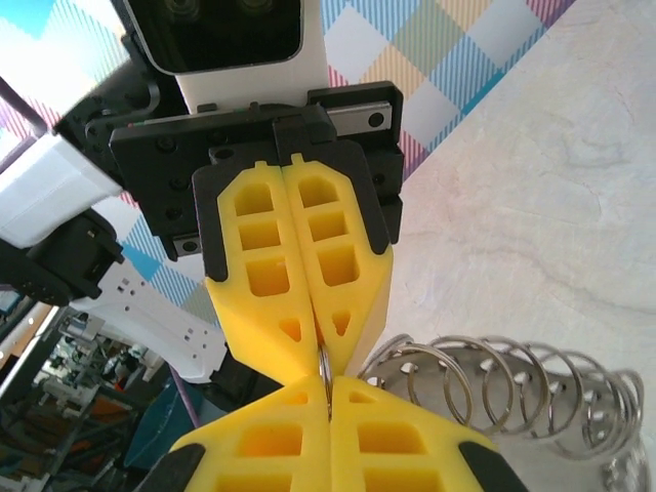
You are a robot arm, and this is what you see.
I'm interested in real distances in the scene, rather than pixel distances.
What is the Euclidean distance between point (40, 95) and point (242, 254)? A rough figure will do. approximately 31 in
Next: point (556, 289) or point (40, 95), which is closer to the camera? point (556, 289)
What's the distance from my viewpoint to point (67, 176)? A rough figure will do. approximately 11 in
